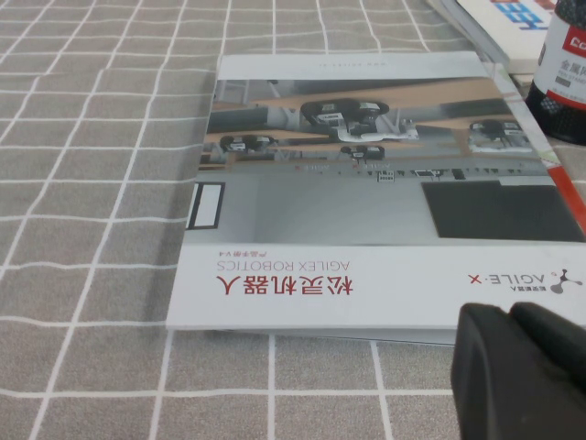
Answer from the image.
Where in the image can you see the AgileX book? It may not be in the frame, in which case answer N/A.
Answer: (366, 211)
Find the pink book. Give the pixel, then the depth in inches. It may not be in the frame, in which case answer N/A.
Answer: N/A
